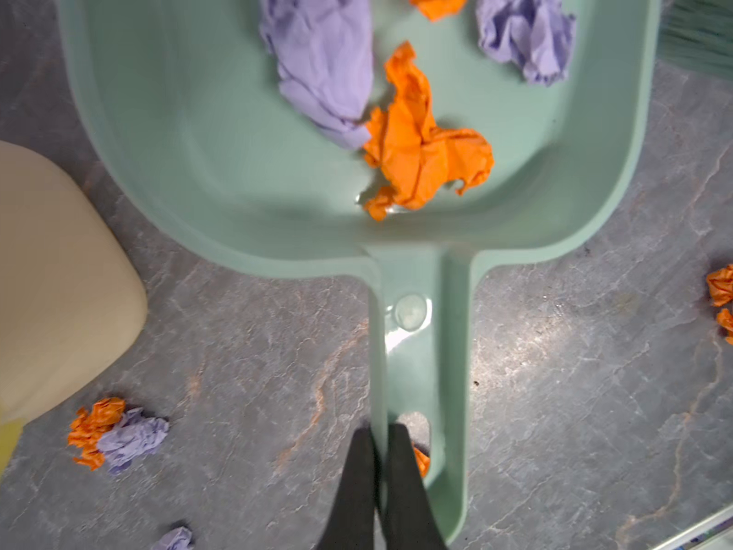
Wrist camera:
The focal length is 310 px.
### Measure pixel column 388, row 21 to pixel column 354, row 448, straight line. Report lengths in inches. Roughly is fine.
The distance is about 5 in.

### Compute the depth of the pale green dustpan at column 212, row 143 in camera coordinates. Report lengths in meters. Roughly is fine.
Looks like 0.09 m.

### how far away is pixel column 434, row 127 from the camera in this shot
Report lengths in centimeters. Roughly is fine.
Maybe 10 cm.

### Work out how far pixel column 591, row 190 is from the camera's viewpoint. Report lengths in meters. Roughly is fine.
Roughly 0.09 m from the viewpoint.

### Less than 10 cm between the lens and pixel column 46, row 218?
no

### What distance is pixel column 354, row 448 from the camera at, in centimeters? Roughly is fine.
About 8 cm from the camera.

